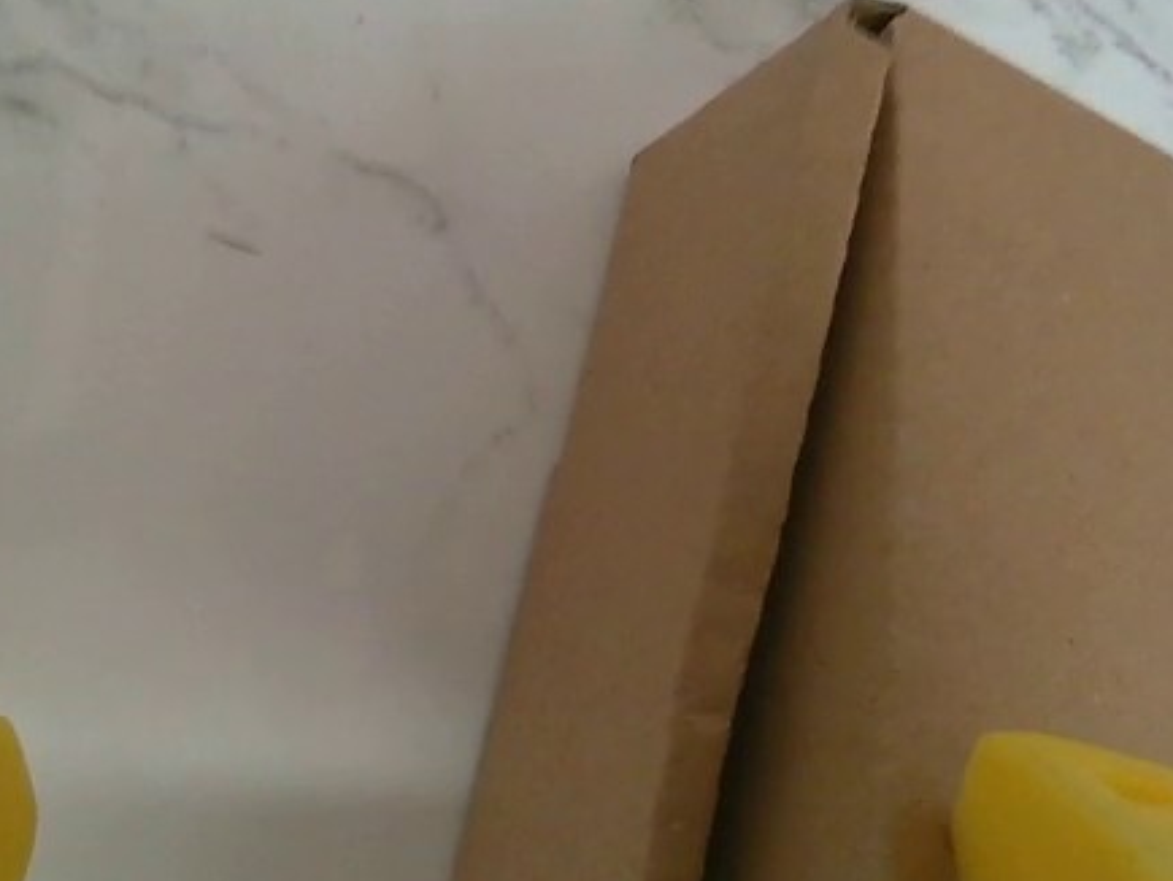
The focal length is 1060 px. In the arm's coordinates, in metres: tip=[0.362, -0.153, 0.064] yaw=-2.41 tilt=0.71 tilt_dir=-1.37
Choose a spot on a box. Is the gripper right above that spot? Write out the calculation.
Box: at (960, 441)
Where the gripper would land: (341, 698)
Error right in the picture ≈ 0.050 m
Error up in the picture ≈ 0.033 m
Picture right, in the arm's axes = (cos(yaw), sin(yaw)) = (cos(-2.41), sin(-2.41)) = (-0.744, -0.668)
Picture up, in the arm's axes = (-sin(yaw), cos(yaw)) = (0.668, -0.744)
Move = error right × picture right + error up × picture up = 0.050 × (-0.744, -0.668) + 0.033 × (0.668, -0.744) = (-0.015, -0.058) m
New position = tip + move = (0.362, -0.153) + (-0.015, -0.058) = (0.347, -0.211) m
Length of the move = √((-0.015)² + (-0.058)²) = 0.060 m
Lined up (within 0.02 m)? 0.060 ≥ 0.02, so no
